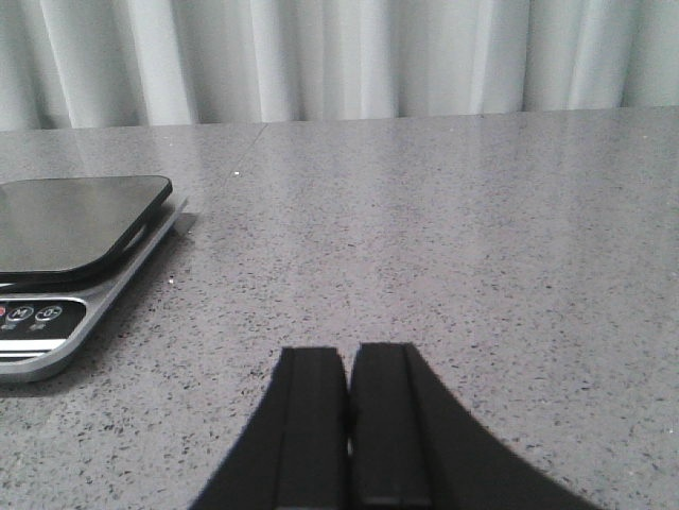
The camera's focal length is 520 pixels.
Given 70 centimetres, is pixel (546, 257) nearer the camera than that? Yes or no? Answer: Yes
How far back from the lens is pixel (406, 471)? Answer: ~7.5 centimetres
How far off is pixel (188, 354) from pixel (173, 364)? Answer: ~0.9 centimetres
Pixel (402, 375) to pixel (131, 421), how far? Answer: ~16.6 centimetres
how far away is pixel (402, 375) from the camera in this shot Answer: ~9.7 centimetres
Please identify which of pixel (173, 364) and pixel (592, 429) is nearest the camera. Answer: Pixel (592, 429)
